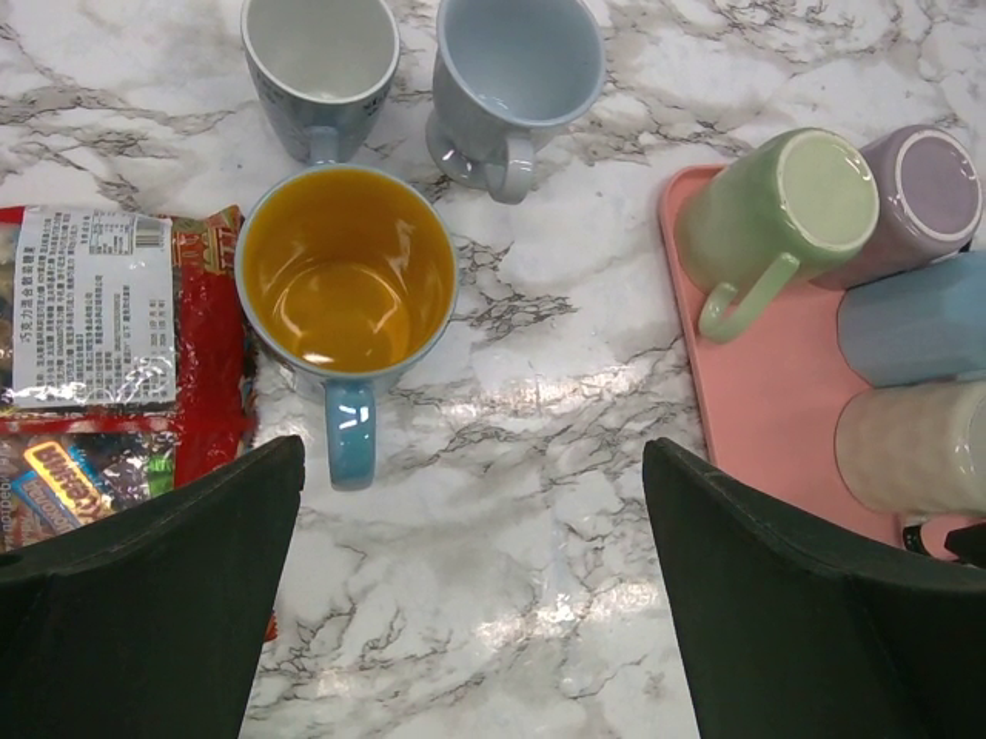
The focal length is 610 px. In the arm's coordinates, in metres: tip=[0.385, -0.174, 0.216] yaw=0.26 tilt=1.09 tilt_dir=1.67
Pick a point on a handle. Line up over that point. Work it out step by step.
Handle: at (350, 407)
Where the gripper would land: (380, 475)
Gap right in the picture ~ -0.024 m
Gap up in the picture ~ 0.023 m
Picture right, in the arm's axes = (cos(yaw), sin(yaw)) = (cos(0.26), sin(0.26)) = (0.966, 0.257)
Picture up, in the arm's axes = (-sin(yaw), cos(yaw)) = (-0.257, 0.966)
Move = gap right * picture right + gap up * picture up = -0.024 * (0.966, 0.257) + 0.023 * (-0.257, 0.966) = (-0.029, 0.016) m
Goal = tip + move = (0.385, -0.174) + (-0.029, 0.016) = (0.356, -0.158) m
Length of the move = sqrt((-0.029)**2 + 0.016**2) = 0.033 m
Lined up before moving (within 0.02 m)? 0.033 >= 0.02, so no
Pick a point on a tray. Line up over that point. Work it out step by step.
Tray: at (775, 388)
Where the gripper would land: (380, 475)
Gap right in the picture ~ 0.267 m
Gap up in the picture ~ 0.061 m
Picture right, in the arm's axes = (cos(yaw), sin(yaw)) = (cos(0.26), sin(0.26)) = (0.966, 0.257)
Picture up, in the arm's axes = (-sin(yaw), cos(yaw)) = (-0.257, 0.966)
Move = gap right * picture right + gap up * picture up = 0.267 * (0.966, 0.257) + 0.061 * (-0.257, 0.966) = (0.242, 0.128) m
Goal = tip + move = (0.385, -0.174) + (0.242, 0.128) = (0.627, -0.046) m
Length of the move = sqrt(0.242**2 + 0.128**2) = 0.274 m
Lined up before moving (within 0.02 m)? 0.274 >= 0.02, so no
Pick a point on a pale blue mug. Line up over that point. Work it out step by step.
Pale blue mug: at (521, 62)
Where the gripper would land: (380, 475)
Gap right in the picture ~ 0.060 m
Gap up in the picture ~ 0.220 m
Picture right, in the arm's axes = (cos(yaw), sin(yaw)) = (cos(0.26), sin(0.26)) = (0.966, 0.257)
Picture up, in the arm's axes = (-sin(yaw), cos(yaw)) = (-0.257, 0.966)
Move = gap right * picture right + gap up * picture up = 0.060 * (0.966, 0.257) + 0.220 * (-0.257, 0.966) = (0.001, 0.228) m
Goal = tip + move = (0.385, -0.174) + (0.001, 0.228) = (0.386, 0.054) m
Length of the move = sqrt(0.001**2 + 0.228**2) = 0.228 m
Lined up before moving (within 0.02 m)? 0.228 >= 0.02, so no
